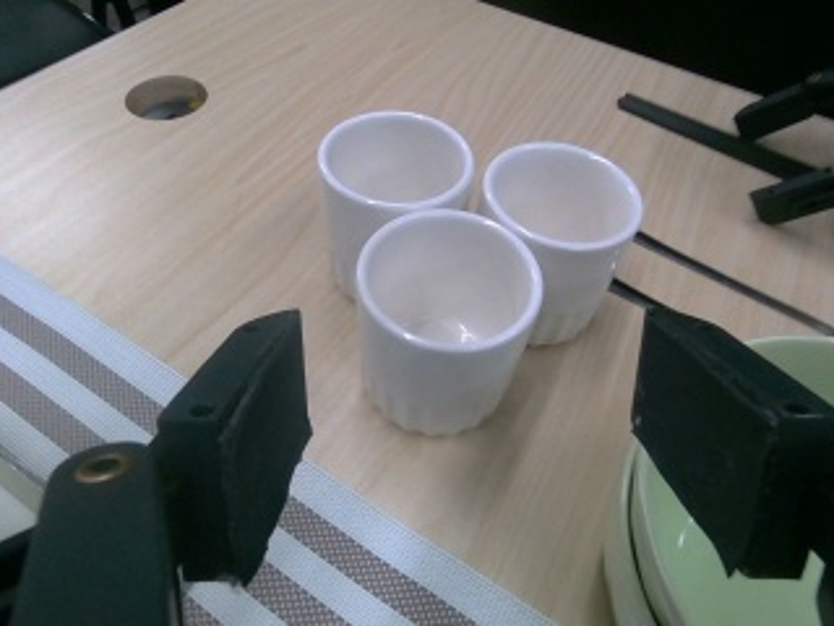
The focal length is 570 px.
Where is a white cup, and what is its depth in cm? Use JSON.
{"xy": [449, 283], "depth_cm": 23.1}
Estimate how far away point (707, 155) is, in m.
0.364
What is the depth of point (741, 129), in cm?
37.0
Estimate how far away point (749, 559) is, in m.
0.071
